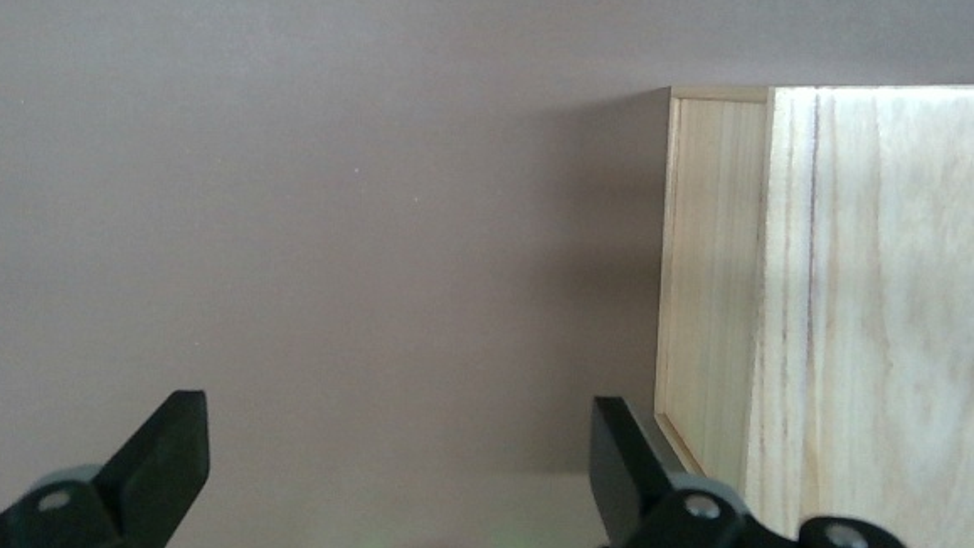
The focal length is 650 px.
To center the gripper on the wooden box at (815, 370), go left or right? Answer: right
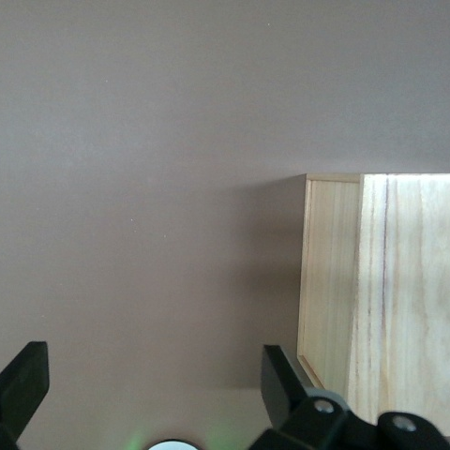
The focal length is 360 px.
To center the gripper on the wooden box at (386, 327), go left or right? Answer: right
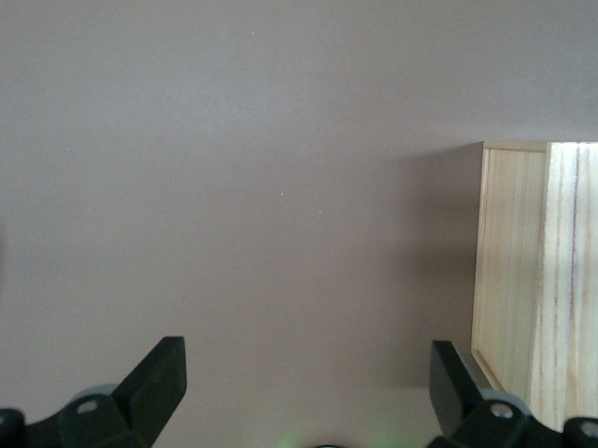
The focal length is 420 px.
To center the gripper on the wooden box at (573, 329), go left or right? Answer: right
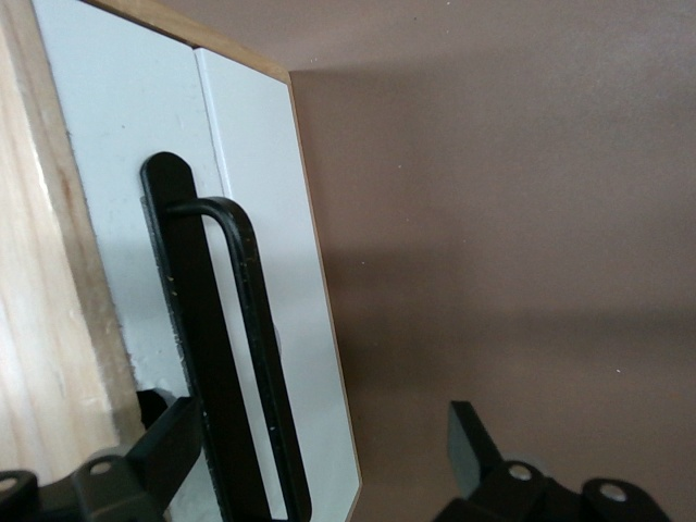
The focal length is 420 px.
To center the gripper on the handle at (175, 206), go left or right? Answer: left
